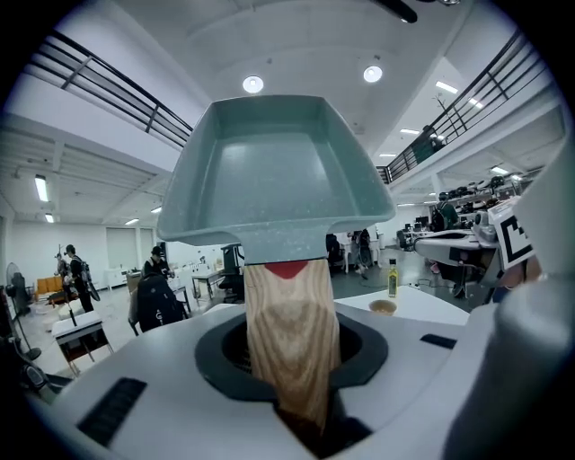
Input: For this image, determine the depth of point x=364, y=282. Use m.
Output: 2.51 m
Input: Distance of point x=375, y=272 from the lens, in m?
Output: 2.90 m
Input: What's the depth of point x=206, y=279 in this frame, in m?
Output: 2.47 m
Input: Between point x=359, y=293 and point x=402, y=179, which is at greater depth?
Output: point x=402, y=179
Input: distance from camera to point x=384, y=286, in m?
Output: 2.15 m
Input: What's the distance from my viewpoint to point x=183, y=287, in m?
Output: 1.89 m
